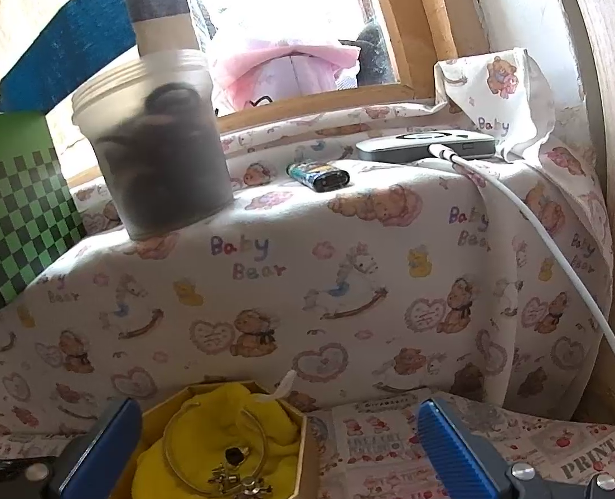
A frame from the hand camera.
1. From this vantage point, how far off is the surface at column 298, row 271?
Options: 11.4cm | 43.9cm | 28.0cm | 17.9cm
17.9cm
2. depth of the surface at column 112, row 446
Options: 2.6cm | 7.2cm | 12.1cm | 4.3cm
7.2cm
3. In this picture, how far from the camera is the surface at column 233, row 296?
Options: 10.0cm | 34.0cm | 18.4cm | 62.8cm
18.4cm
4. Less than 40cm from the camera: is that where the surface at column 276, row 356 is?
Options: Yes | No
Yes
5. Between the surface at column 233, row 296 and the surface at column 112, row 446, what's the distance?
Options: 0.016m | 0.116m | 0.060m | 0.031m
0.116m
